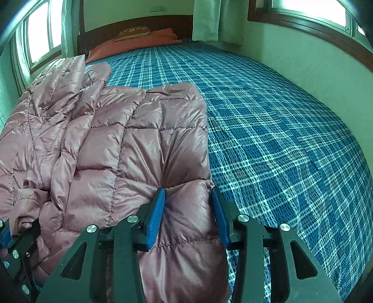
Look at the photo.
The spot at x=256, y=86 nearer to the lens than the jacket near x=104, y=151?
no
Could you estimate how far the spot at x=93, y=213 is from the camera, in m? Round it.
around 0.09 metres
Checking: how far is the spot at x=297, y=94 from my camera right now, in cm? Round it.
around 34 centimetres
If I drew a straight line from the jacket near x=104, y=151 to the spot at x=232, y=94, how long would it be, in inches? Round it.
around 10 inches
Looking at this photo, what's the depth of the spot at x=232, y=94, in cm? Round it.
around 28 centimetres
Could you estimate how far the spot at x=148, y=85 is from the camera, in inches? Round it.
around 12 inches
